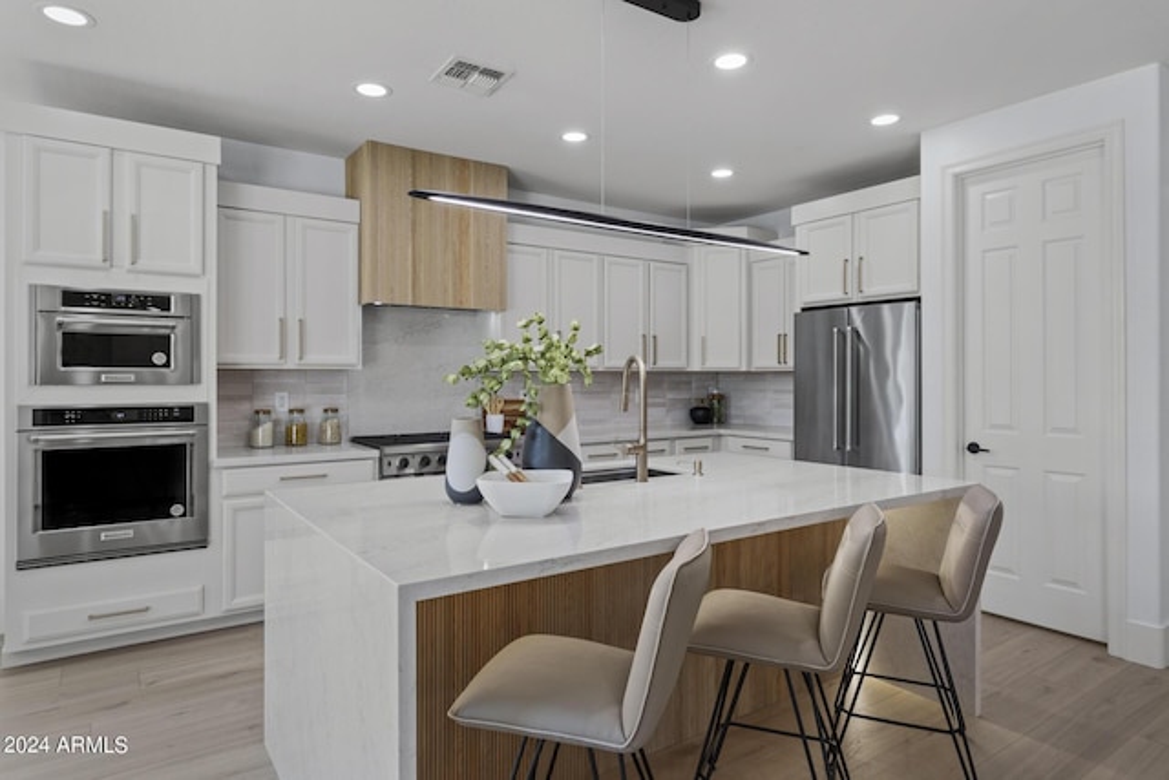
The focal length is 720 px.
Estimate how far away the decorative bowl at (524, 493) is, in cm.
181.0
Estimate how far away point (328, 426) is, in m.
4.211
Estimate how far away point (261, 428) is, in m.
3.984
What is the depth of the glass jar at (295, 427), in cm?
409.8
